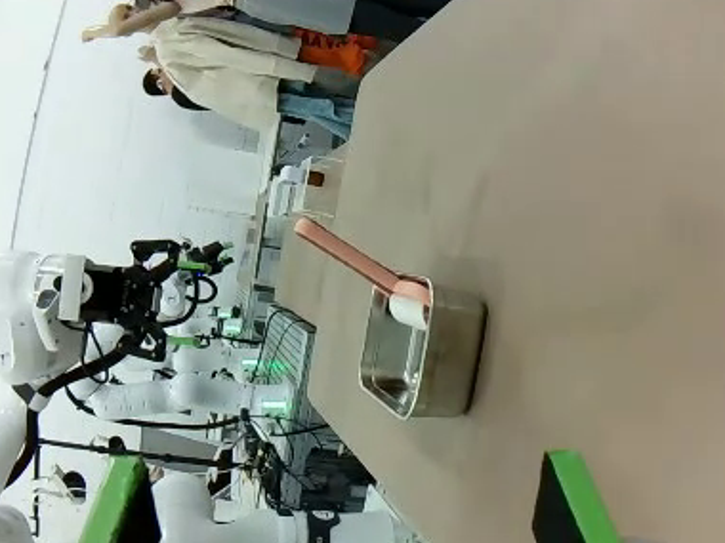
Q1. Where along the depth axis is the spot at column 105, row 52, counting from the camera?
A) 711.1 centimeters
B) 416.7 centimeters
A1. B

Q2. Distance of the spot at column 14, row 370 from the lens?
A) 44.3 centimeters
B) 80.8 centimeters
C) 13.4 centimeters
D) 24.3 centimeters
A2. B

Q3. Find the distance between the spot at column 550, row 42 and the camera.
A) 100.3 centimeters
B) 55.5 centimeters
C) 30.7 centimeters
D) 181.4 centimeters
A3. B

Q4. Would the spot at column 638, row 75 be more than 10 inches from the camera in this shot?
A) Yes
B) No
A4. A

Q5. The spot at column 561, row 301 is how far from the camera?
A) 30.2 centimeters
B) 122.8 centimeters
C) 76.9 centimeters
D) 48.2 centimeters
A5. D

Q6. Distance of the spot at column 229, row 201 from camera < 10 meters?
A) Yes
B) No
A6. A

